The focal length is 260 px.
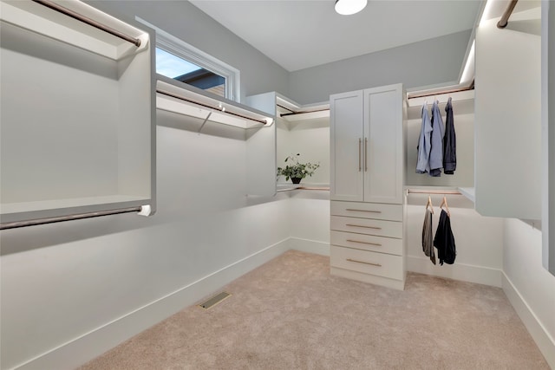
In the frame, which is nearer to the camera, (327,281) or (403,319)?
(403,319)

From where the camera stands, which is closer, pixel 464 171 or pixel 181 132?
pixel 181 132

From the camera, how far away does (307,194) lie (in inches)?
148

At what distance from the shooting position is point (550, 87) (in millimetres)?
627

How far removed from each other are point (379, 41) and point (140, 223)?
3.17 metres

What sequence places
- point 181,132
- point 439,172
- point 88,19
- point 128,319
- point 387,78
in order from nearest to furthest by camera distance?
point 88,19
point 128,319
point 181,132
point 439,172
point 387,78

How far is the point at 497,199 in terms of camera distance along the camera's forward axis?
125 centimetres

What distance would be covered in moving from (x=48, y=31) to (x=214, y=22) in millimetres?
1587

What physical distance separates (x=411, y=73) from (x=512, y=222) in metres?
1.92

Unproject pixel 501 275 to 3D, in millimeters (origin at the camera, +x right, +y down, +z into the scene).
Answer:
(2259, 918, 2596)

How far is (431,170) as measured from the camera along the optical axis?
2.63 meters

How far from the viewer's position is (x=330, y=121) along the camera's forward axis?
2834mm

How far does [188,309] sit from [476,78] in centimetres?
257

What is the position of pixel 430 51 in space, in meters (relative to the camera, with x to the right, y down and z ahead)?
(1.79, -1.56, 3.01)

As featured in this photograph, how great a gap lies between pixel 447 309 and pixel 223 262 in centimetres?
208

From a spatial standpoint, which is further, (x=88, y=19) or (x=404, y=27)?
(x=404, y=27)

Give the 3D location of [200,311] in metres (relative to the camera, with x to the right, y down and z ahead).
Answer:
(-0.65, 1.08, 2.19)

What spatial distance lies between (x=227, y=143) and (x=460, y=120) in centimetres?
248

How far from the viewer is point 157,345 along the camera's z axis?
1778 millimetres

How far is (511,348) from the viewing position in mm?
1724

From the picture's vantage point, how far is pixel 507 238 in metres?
2.45

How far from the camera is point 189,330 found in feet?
6.34

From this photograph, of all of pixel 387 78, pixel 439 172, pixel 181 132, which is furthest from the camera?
pixel 387 78
